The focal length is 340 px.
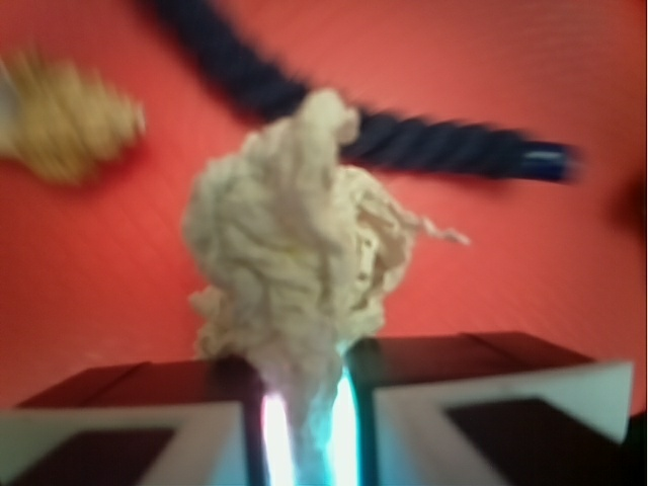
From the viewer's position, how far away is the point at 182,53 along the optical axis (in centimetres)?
9.8

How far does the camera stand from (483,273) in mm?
119

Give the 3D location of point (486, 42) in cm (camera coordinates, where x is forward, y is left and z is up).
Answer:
(11.0, -6.2, 7.2)

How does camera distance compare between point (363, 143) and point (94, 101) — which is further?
point (363, 143)

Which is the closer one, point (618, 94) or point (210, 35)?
point (210, 35)

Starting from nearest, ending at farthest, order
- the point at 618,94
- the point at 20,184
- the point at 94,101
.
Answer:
the point at 94,101
the point at 20,184
the point at 618,94

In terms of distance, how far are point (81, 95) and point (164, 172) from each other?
32 millimetres

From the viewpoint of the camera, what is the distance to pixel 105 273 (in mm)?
103

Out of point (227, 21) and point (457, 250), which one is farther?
point (457, 250)

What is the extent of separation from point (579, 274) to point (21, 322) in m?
0.203

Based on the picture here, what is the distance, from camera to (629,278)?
129 mm

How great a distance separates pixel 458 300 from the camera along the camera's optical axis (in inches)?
4.68

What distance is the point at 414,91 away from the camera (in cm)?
10.8

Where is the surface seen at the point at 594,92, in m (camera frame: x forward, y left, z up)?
(0.117, -0.112, 0.061)

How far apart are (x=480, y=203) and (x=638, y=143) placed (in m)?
0.082

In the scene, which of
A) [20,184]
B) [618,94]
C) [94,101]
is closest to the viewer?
[94,101]

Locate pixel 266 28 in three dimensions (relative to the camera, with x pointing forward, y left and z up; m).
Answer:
(0.101, 0.013, 0.068)

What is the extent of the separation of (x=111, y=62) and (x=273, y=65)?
0.050m

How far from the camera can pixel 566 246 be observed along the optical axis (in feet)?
0.402

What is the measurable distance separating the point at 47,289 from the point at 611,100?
217mm

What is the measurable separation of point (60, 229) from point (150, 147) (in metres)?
0.038

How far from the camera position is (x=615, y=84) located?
0.118 metres

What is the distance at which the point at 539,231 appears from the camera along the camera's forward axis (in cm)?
12.0
